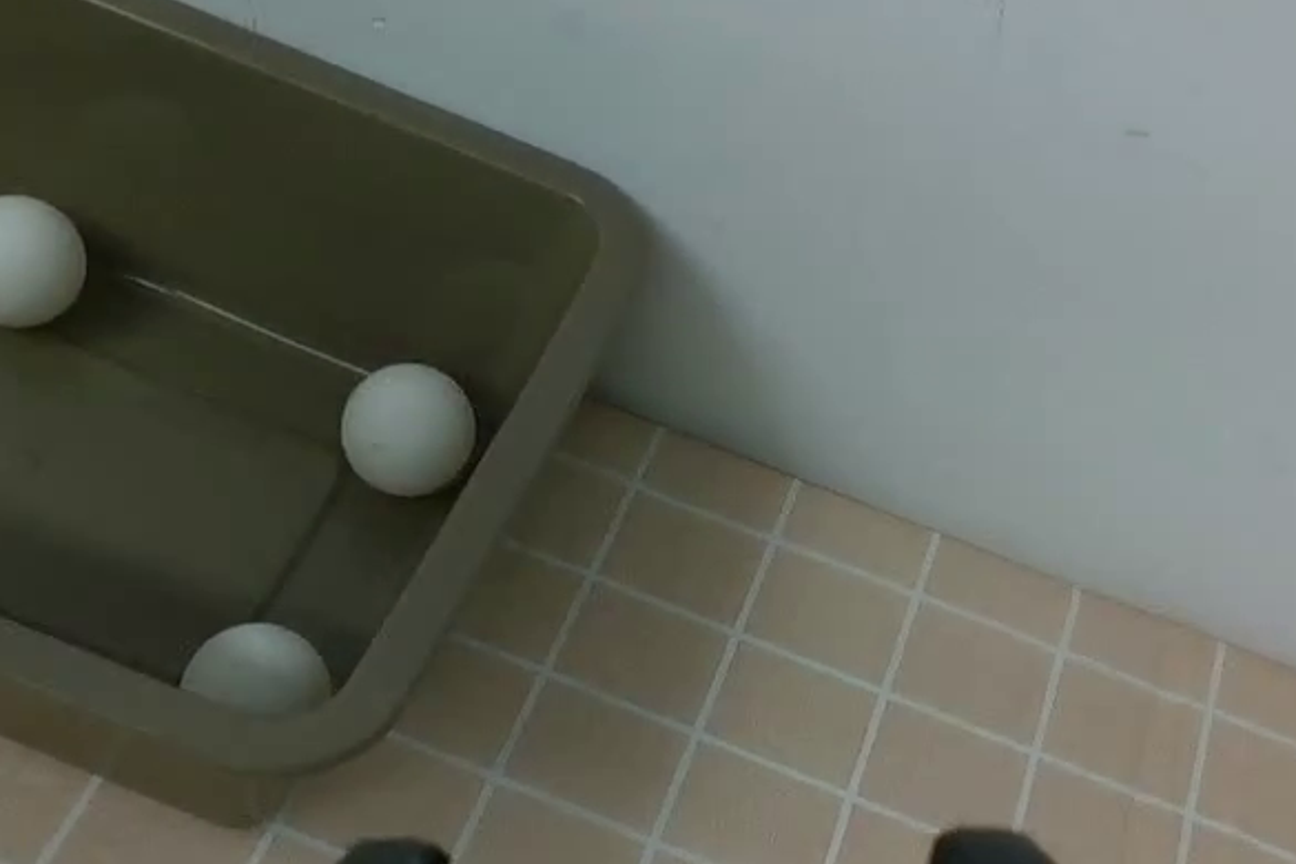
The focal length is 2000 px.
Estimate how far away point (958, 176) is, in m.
0.563
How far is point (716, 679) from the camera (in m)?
0.604
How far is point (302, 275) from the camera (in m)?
0.640
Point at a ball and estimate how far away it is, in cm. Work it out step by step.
Location: (18, 244)
Endpoints: (16, 196), (16, 326)
Apparent span = 326 - 196 = 130 px
True span ≈ 4.0 cm
Distance from the camera = focal length * true span / apparent span = 2000 * 4.0 / 130 = 61.5 cm
